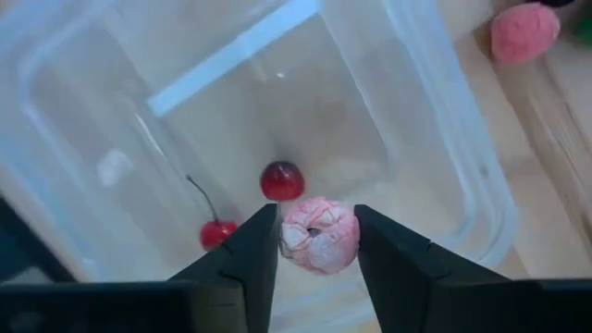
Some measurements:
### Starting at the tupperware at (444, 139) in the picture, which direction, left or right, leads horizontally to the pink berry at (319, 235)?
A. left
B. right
A

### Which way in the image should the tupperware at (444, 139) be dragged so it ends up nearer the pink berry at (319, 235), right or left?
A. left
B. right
A

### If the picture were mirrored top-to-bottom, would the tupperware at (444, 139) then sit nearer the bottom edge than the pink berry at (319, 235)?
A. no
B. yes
B

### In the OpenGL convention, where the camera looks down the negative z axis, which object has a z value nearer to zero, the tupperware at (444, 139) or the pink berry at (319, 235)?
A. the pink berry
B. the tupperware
A

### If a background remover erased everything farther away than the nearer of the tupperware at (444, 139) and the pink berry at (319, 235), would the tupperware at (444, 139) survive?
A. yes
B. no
B

